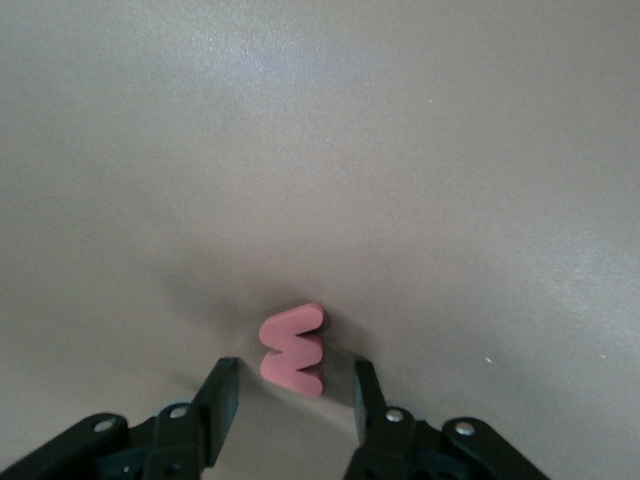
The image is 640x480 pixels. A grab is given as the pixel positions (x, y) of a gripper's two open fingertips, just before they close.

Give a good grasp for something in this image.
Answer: [[237, 346], [351, 347]]

